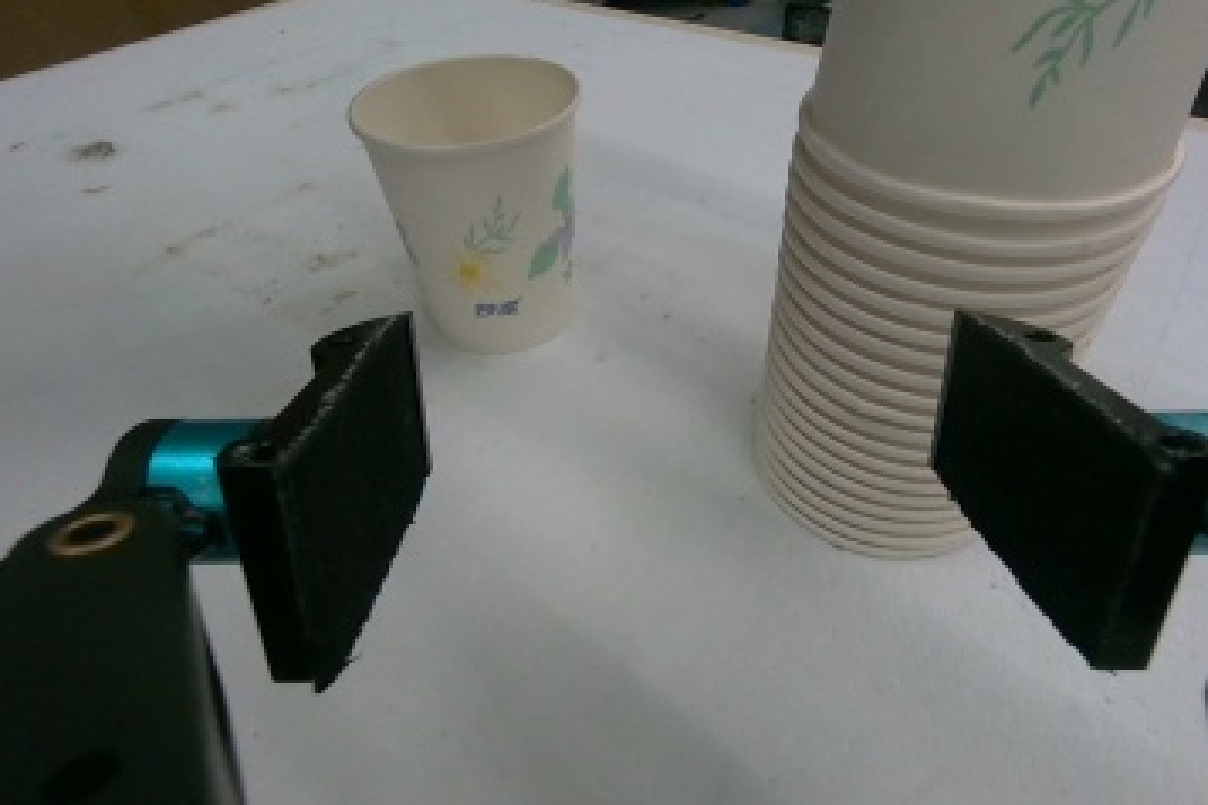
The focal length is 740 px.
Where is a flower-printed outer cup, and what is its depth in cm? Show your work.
Position in the image: (461, 120)
Opposite edges: (463, 59), (463, 346)
Size in the image = 346 - 59 = 287 px
Physical size ≈ 9.7 cm
Depth = focal length × physical size / size in the image = 740 × 9.7 / 287 = 25.0 cm
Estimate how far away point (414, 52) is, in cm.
50.1
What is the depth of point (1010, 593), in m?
0.18
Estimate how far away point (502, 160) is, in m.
0.20
